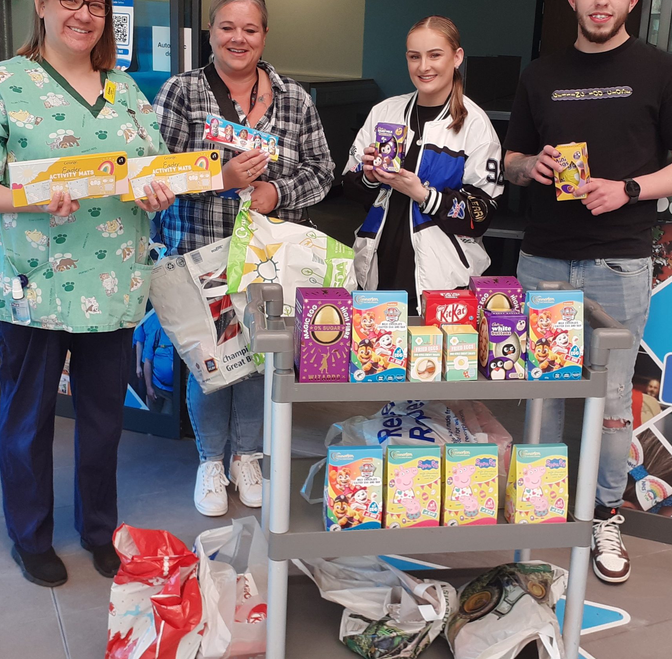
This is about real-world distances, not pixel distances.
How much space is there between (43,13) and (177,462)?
6.17 feet

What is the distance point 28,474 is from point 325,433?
1.65m

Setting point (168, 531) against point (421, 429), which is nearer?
point (421, 429)

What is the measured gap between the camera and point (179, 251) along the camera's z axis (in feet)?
9.79

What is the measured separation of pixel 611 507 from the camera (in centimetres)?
299

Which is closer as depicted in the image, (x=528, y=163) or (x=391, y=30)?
(x=528, y=163)

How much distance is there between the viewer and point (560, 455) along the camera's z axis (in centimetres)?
203

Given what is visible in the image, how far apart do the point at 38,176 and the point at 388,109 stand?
1.14 m

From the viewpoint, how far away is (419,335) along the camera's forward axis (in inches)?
73.7

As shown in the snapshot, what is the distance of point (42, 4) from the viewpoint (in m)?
2.34

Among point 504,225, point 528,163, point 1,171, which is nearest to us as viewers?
point 1,171

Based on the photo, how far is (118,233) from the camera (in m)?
2.48

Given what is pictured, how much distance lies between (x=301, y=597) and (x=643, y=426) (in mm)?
1448

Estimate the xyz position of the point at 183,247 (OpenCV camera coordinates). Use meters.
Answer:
(-0.52, -0.28, 2.97)

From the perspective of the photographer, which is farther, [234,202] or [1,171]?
[234,202]

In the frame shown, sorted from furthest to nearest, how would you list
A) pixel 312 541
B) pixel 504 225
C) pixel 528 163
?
pixel 504 225 → pixel 528 163 → pixel 312 541

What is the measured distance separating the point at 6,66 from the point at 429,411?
1.46 metres

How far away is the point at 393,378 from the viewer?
1883 mm

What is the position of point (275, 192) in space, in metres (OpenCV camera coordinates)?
(-0.20, -0.45, 2.83)

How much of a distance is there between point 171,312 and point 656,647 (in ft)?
5.91

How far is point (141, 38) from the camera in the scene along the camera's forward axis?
343 cm

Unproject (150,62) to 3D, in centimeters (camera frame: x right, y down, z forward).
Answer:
(-74, -107, 346)

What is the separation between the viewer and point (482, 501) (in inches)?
79.2
